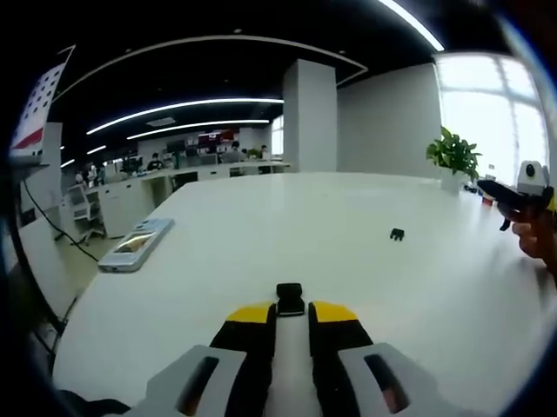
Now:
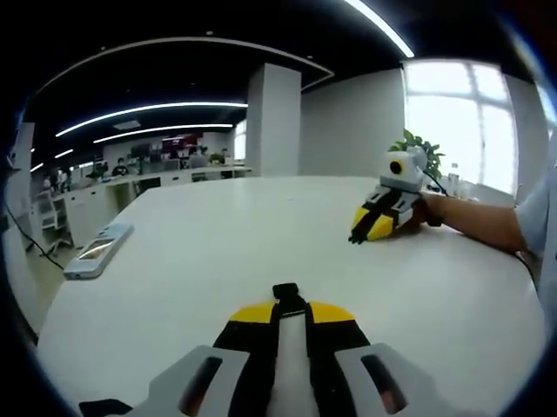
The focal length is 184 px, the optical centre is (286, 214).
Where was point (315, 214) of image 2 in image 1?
[356, 213]
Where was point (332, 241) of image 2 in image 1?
[373, 242]
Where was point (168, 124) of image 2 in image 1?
[203, 120]
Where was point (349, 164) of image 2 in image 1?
[387, 162]
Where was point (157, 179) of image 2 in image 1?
[195, 173]
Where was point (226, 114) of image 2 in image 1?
[263, 110]
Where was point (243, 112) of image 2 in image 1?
[279, 108]
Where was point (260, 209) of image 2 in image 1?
[302, 206]
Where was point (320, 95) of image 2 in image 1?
[356, 91]
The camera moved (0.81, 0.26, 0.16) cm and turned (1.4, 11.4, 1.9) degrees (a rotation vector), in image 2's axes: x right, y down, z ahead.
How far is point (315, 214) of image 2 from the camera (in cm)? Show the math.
Match in image 1: (356, 213)
Lens distortion: small
With the camera's turn undone = (356, 213) rotated by (-1.4, -11.4, -1.9) degrees = (317, 216)
Parallax in x = 317 - 315 = 2 px, too small to triangulate
Depth by eye ≈ 32.1 cm
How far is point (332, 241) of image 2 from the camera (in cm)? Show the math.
Match in image 1: (373, 242)
Lens distortion: too large to triangulate
Depth by eye ≈ 21.5 cm
